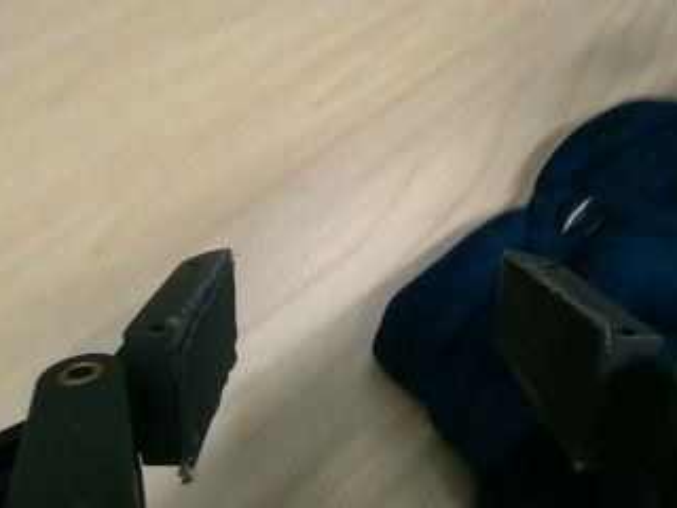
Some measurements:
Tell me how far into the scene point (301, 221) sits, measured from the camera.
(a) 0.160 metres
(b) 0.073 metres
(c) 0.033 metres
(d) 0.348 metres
a
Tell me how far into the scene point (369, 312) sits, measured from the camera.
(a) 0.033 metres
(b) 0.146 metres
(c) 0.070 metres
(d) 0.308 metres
b
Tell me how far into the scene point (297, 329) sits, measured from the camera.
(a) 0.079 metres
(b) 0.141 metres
b
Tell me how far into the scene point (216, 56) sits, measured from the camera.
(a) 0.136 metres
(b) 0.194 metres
b
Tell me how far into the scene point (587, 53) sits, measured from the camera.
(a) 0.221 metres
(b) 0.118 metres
a
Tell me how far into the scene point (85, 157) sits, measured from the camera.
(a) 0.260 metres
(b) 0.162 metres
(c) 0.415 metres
b
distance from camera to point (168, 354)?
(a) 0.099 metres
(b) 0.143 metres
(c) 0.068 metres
c
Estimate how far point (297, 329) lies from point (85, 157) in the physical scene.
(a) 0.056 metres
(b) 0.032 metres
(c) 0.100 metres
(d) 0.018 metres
c
